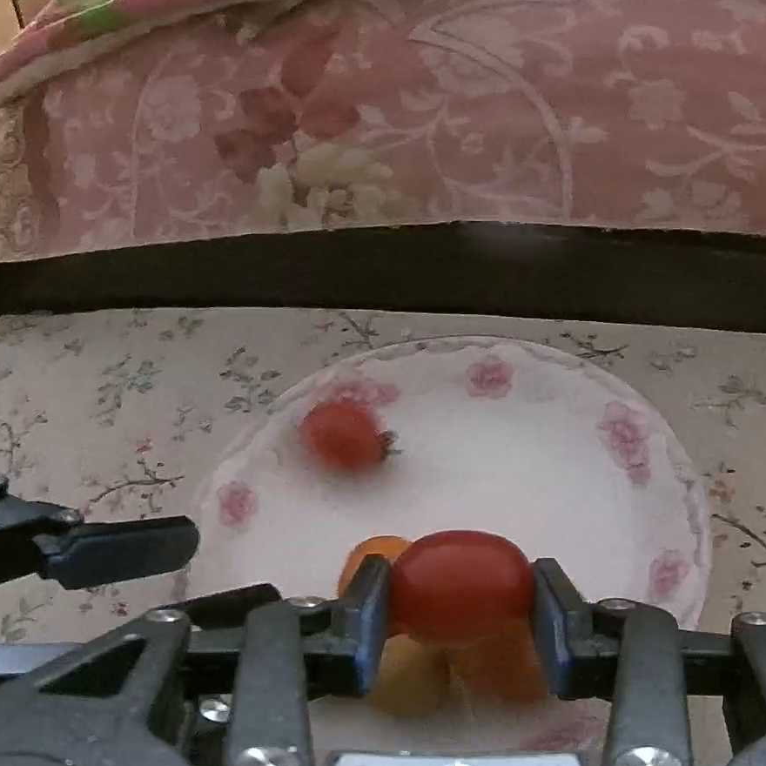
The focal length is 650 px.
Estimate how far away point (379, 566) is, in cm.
12.9
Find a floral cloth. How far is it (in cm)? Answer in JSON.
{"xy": [113, 416], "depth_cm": 32.1}
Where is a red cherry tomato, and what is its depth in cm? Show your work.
Pixel: (461, 588)
Edges: (461, 531), (461, 645)
Apparent size = 645 - 531 = 114 px
Real size: about 2.5 cm
Distance = focal length * real size / apparent size = 650 * 2.5 / 114 = 14.3 cm
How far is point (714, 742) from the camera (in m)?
0.160
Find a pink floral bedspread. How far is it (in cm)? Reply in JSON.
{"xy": [592, 97], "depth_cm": 24.5}
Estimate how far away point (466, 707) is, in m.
0.188
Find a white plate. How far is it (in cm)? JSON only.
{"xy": [525, 443], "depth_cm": 25.4}
